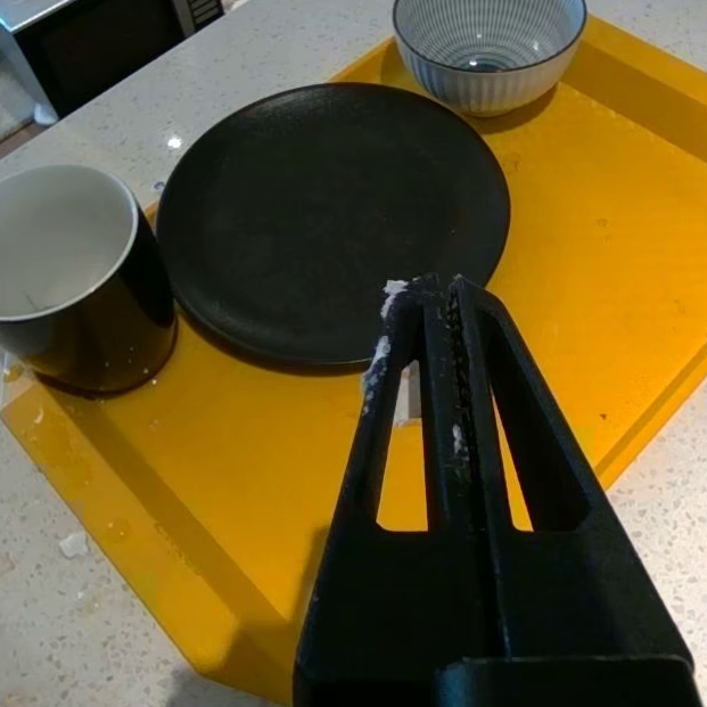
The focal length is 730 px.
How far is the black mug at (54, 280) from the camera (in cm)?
35.1
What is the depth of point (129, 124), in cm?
50.6
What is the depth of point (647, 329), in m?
0.394
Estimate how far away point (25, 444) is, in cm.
35.2
